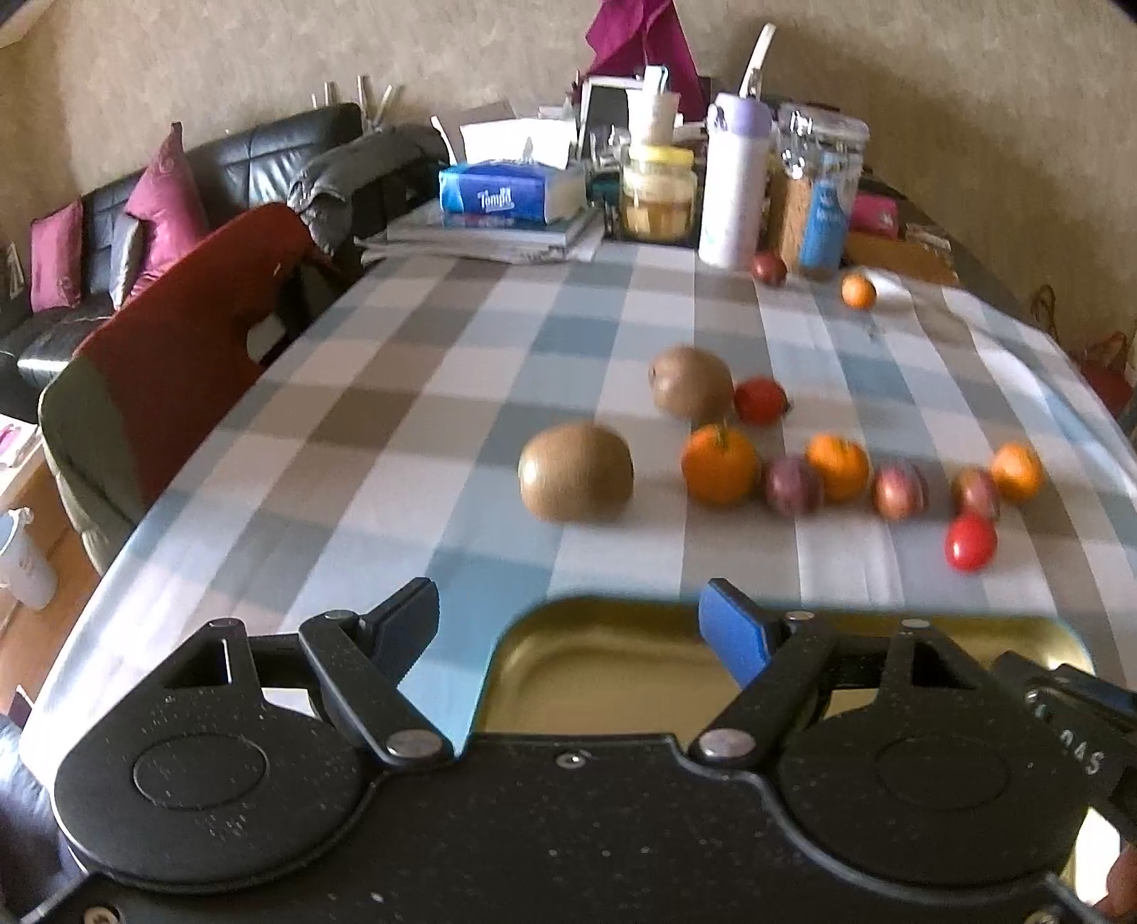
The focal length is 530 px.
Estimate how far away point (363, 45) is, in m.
1.274
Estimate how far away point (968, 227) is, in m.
1.273
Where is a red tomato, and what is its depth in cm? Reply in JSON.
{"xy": [968, 546], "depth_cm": 23.7}
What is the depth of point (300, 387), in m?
0.383
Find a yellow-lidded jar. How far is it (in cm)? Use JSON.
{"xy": [657, 181], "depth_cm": 53.4}
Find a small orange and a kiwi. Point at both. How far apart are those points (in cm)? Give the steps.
Small orange: at (720, 463), depth ≈ 27.7 cm
Kiwi: at (574, 470), depth ≈ 25.5 cm
Gap across the image ≈ 7.8 cm
Depth gap = 27.7 - 25.5 = 2.2 cm
Straight-line distance = √(gap across the image² + depth gap²) = √(7.8² + 2.2²) = 8.1 cm
